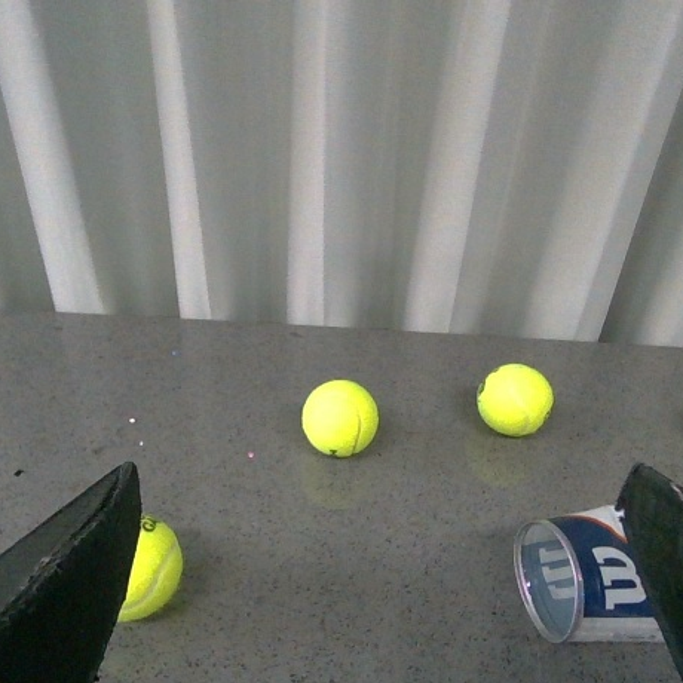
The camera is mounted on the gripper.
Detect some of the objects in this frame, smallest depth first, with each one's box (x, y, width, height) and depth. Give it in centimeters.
- yellow tennis ball: [119, 515, 64, 107]; 36.6 cm
- yellow tennis ball: [301, 380, 78, 77]; 50.3 cm
- yellow tennis ball: [477, 364, 77, 73]; 54.1 cm

